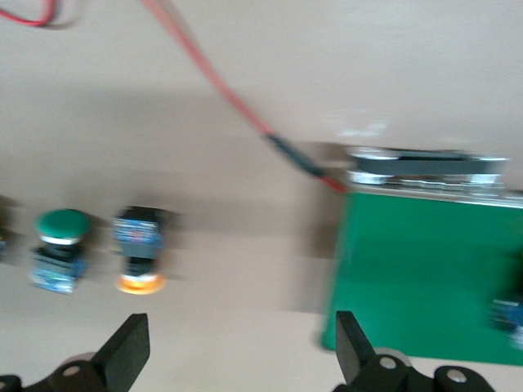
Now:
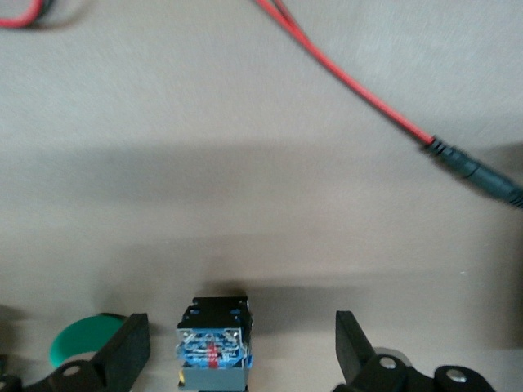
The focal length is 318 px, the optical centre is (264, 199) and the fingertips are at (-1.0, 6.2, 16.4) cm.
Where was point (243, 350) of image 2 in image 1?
[158, 236]
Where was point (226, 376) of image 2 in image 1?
[144, 249]
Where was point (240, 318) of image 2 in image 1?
[158, 219]
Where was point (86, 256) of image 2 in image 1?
[61, 170]
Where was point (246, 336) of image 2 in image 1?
[160, 229]
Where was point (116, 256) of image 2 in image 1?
[81, 173]
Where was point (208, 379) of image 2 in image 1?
[131, 249]
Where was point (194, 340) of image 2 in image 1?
[125, 226]
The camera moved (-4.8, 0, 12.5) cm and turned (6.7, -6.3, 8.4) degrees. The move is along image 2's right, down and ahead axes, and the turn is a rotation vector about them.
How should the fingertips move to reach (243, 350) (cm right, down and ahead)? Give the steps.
Match in image 1: (158, 236)
Lens distortion: small
Corrected for the turn = (158, 236) rotated by (-6.7, 6.3, -8.4) degrees = (203, 285)
Shift in y = 285 - 350 = -65 px
Pixels from centre = 285 - 199 = 86 px
Depth = (focal length × move down - pixels from centre × move ahead) / shift = (318 × 0 - 86 × 12.5) / (-65) = (0 - 1075) / (-65) = -1075 / (-65) = 16.5 cm
Right of the camera = (x - centre x) × depth / focal length = (243 - 264) × 16.5 / 318 = -1.1 cm
Down from the camera = (y - centre y) × depth / focal length = (350 - 199) × 16.5 / 318 = 7.8 cm
Offset = (right, down, depth) - fingertips = (-1.1, 7.8, 16.5) - (-1.0, 6.2, 16.4) = (-0.1, 1.6, 0.1) cm
Between the fingers? maybe
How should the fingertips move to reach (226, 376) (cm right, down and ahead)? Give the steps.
Match in image 1: (144, 249)
Lens distortion: small
Corrected for the turn = (144, 249) rotated by (-6.7, 6.3, -8.4) degrees = (191, 300)
Shift in y = 300 - 376 = -76 px
Pixels from centre = 300 - 199 = 101 px
Depth = (focal length × move down - pixels from centre × move ahead) / shift = (318 × 0 - 101 × 12.5) / (-76) = (0 - 1262.5) / (-76) = -1262.5 / (-76) = 16.6 cm
Right of the camera = (x - centre x) × depth / focal length = (226 - 264) × 16.6 / 318 = -2.0 cm
Down from the camera = (y - centre y) × depth / focal length = (376 - 199) × 16.6 / 318 = 9.2 cm
Offset = (right, down, depth) - fingertips = (-2.0, 9.2, 16.6) - (-1.0, 6.2, 16.4) = (-1.0, 3.0, 0.2) cm
Between the fingers? no
